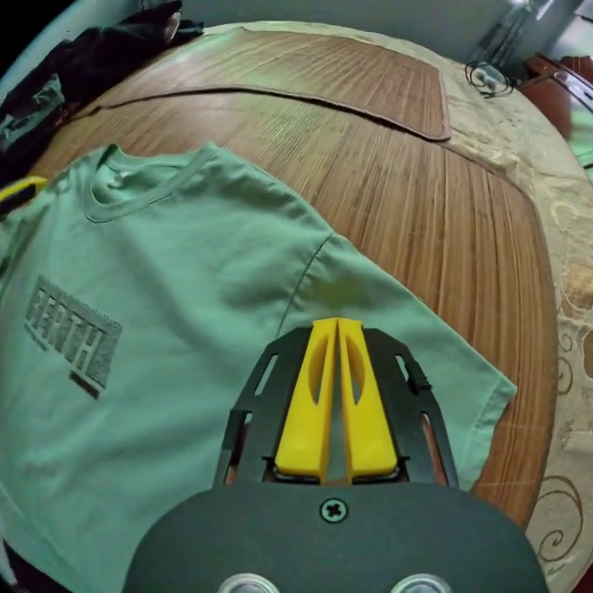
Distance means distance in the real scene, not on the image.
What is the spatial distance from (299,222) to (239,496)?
7.97 inches

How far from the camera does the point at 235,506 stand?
1.60 inches

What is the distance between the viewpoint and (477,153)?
0.287 m

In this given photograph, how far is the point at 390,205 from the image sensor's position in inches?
9.15

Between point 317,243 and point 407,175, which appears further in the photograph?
point 407,175

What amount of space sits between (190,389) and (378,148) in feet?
1.118

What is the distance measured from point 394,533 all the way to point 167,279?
0.718 ft

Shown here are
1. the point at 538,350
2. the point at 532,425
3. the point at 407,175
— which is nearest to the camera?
the point at 532,425

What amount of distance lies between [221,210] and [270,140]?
0.124 meters

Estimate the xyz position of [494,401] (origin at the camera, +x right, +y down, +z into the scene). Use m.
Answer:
(0.181, 0.092, 0.149)

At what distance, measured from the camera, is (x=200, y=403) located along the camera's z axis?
159mm

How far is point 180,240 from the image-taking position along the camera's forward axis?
8.20 inches

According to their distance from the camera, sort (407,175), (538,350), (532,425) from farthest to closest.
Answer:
(407,175) > (538,350) > (532,425)

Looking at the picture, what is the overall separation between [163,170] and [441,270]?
328mm

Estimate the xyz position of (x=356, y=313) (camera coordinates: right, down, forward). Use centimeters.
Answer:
(4.9, 1.3, 18.5)

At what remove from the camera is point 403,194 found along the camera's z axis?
0.239 meters

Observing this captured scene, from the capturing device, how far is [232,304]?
18.6 centimetres

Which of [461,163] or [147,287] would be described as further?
[461,163]

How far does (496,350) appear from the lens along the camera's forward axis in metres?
0.171

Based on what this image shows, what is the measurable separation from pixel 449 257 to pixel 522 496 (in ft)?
0.934

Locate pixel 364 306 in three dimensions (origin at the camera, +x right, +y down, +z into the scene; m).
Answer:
(0.055, 0.007, 0.187)

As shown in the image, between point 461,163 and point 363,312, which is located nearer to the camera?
point 363,312

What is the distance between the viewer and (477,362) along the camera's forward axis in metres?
0.165
